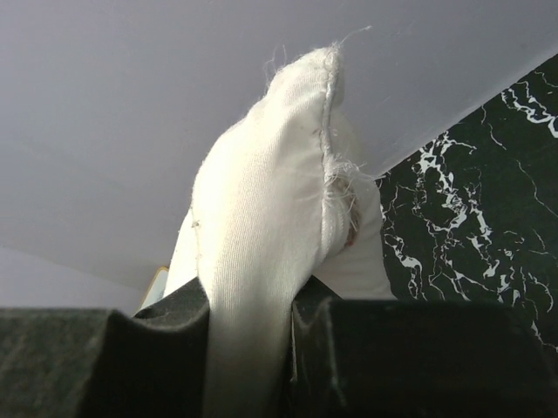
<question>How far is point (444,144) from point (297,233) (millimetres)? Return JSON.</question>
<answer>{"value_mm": 464}</answer>
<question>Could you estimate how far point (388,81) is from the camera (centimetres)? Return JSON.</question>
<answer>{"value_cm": 45.5}</answer>
